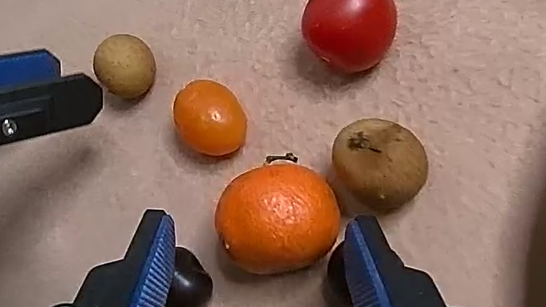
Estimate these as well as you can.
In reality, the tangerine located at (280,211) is 3.5 cm wide.
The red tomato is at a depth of 15.3 cm.
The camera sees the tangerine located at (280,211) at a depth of 13.5 cm.
